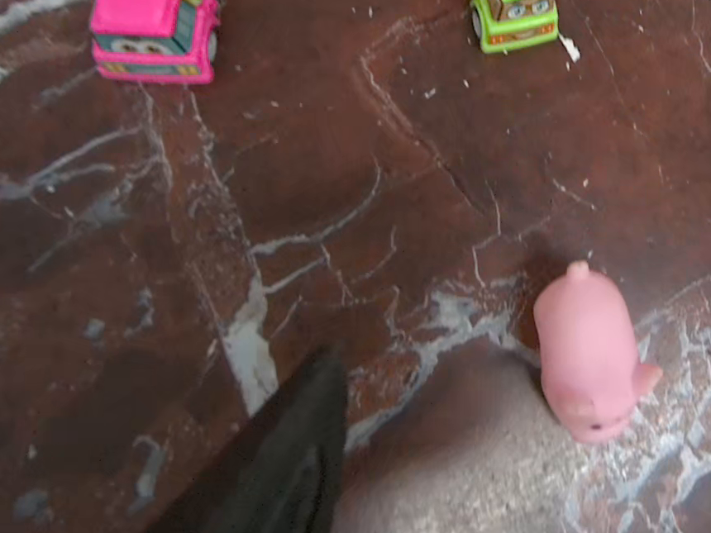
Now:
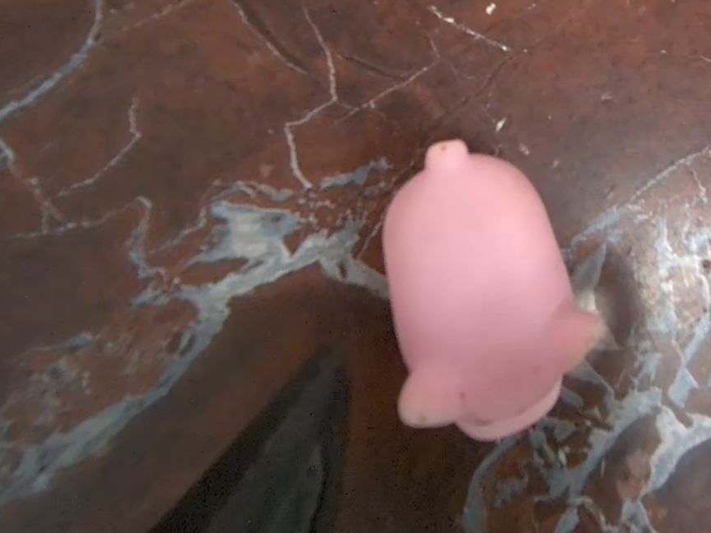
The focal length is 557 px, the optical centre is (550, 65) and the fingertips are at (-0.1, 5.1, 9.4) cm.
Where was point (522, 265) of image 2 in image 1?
[618, 335]
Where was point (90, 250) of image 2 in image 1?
[365, 317]
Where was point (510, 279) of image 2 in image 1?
[613, 342]
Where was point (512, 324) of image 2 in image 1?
[614, 369]
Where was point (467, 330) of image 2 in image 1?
[592, 369]
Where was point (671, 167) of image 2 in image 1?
[688, 286]
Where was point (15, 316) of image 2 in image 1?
[324, 355]
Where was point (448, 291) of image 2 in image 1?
[582, 345]
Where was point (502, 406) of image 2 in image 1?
[605, 422]
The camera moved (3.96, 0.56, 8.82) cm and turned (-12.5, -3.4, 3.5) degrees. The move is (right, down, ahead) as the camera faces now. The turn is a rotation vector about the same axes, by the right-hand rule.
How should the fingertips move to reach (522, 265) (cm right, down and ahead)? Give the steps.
In image 1: (618, 335)
Lens distortion: small
Corrected for the turn = (618, 335) rotated by (12.5, 3.4, -3.5) degrees = (657, 194)
Parallax in x = 657 − 522 = 135 px
Pixels from centre = 657 − 550 = 107 px
Depth = (focal length × move right − pixels from centre × move ahead) ÷ parallax = (557 × 3.96 − 107 × 8.82) ÷ 135 = (2205.72 − 943.74) ÷ 135 = 1261.98 ÷ 135 = 9.3 cm
Right of the camera ≈ -0.5 cm
Down from the camera ≈ 3.2 cm
Offset = (right, down, depth) − fingertips = (-0.5, 3.2, 9.3) − (-0.1, 5.1, 9.4) = (-0.4, -1.9, -0.1) cm
Between the fingers? maybe
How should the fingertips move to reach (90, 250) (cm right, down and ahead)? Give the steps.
In image 1: (365, 317)
Lens distortion: small
Corrected for the turn = (365, 317) rotated by (12.5, 3.4, -3.5) degrees = (423, 188)
Parallax in x = 423 − 90 = 333 px
Pixels from centre = 423 − 550 = -127 px
Depth = (focal length × move right − pixels from centre × move ahead) ÷ parallax = (557 × 3.96 − (-127) × 8.82) ÷ 333 = (2205.72 − (-1120.14)) ÷ 333 = 3325.86 ÷ 333 = 10.0 cm
Right of the camera ≈ -8.3 cm
Down from the camera ≈ 3.1 cm
Offset = (right, down, depth) − fingertips = (-8.3, 3.1, 10.0) − (-0.1, 5.1, 9.4) = (-8.2, -2.0, 0.6) cm
Between the fingers? no
